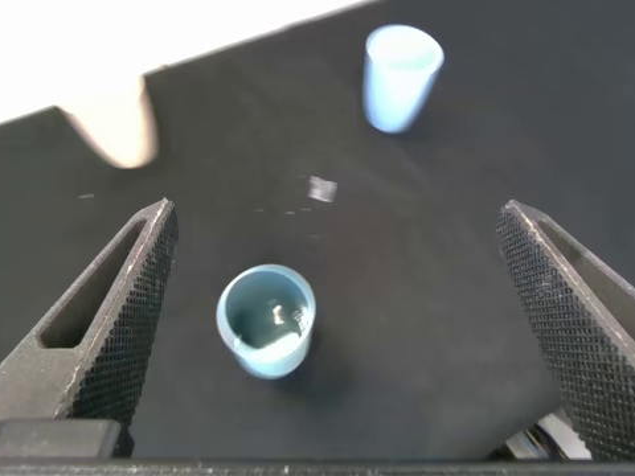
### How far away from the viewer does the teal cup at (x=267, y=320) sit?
0.378m

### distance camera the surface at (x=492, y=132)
0.542m

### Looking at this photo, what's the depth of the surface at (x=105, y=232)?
0.457m

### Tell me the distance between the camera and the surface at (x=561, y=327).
0.096m

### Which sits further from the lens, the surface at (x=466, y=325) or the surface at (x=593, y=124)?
the surface at (x=593, y=124)

